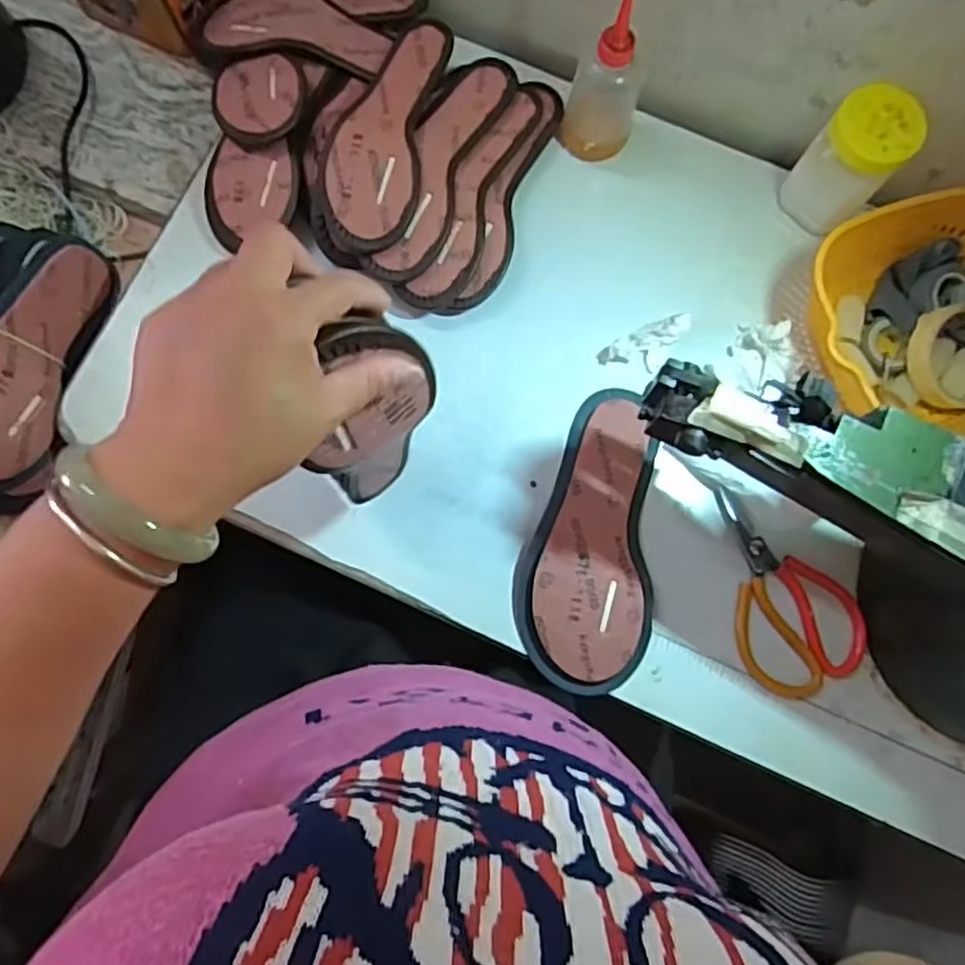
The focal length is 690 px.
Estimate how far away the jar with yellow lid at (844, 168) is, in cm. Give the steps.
Edges: (789, 217), (913, 94)
Real size ≈ 15.5 cm
Size in the image = √((913 − 789)² + (217 − 94)²) = 175 px
Distance = focal length × real size / size in the image = 690 × 15.5 / 175 = 61.1 cm
